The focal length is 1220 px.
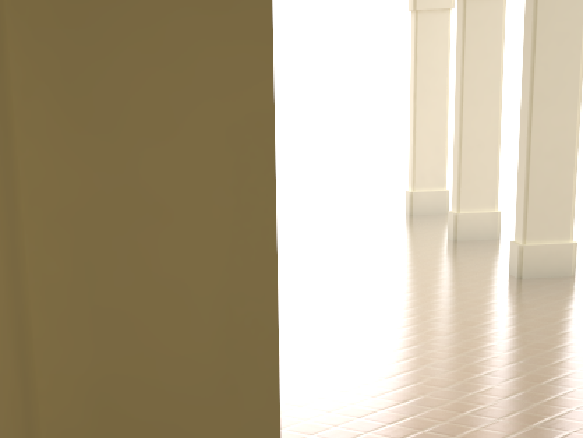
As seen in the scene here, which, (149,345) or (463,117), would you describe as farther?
(463,117)

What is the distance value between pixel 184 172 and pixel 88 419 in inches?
19.0

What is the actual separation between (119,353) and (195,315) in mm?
157

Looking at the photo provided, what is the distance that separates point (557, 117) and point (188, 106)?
14.3 m

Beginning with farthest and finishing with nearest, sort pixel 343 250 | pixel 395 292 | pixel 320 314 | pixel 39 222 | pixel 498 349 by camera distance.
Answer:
pixel 343 250 → pixel 395 292 → pixel 320 314 → pixel 498 349 → pixel 39 222

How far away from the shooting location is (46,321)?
2.22 meters

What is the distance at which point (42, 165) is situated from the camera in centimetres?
219

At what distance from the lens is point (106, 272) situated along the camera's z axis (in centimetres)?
222

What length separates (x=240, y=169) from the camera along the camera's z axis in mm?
2226

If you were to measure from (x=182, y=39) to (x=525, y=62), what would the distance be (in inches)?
569

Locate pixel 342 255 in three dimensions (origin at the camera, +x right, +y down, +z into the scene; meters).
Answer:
(0.76, 0.56, 18.82)

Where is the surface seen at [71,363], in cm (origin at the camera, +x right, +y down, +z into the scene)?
(-40, 26, 223)

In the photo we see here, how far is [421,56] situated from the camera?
23.6 metres

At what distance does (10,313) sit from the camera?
1.95 meters

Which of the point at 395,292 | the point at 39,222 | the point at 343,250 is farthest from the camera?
the point at 343,250

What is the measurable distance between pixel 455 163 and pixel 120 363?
18.2m

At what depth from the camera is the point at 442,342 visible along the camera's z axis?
12.5 meters

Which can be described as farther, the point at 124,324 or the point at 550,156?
the point at 550,156

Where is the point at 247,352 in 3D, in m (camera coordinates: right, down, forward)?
(-0.08, 0.24, 2.26)

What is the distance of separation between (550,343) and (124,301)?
10509 mm

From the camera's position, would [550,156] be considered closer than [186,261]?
No

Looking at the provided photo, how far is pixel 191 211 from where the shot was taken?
222cm

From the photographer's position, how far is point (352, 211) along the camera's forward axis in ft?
81.8
